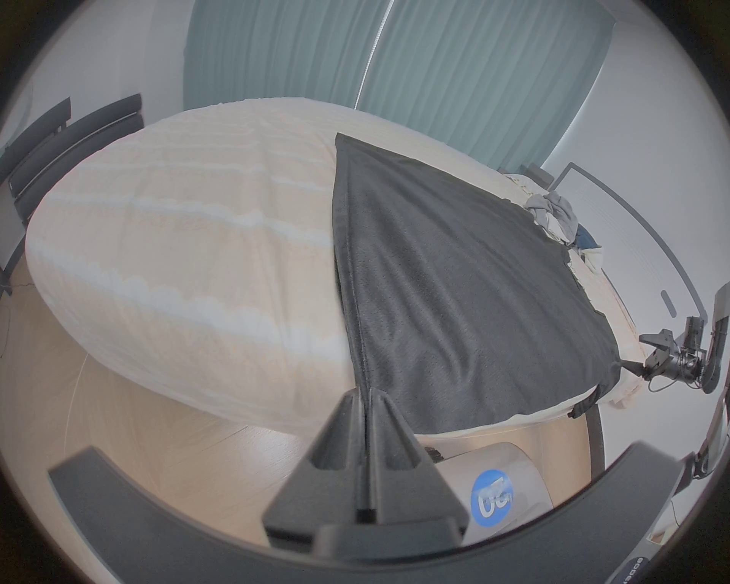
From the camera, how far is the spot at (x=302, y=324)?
4.2 in

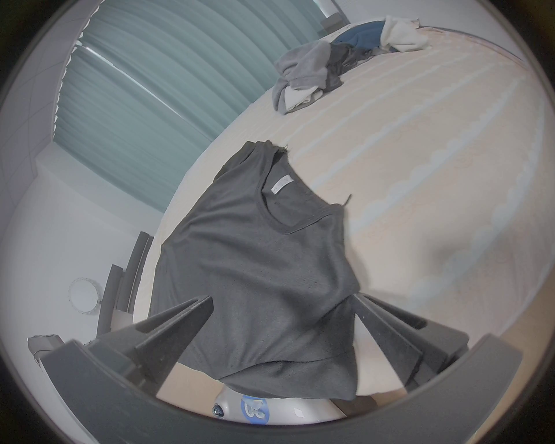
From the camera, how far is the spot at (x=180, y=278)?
11.8 in

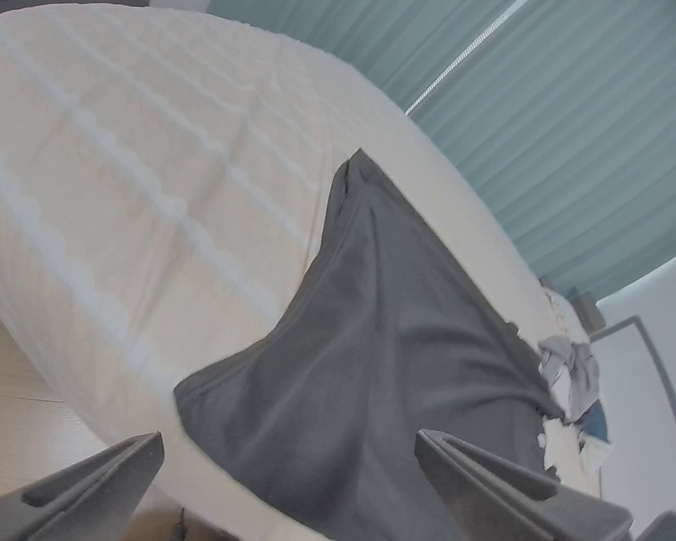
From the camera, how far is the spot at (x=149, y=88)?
8.2 in

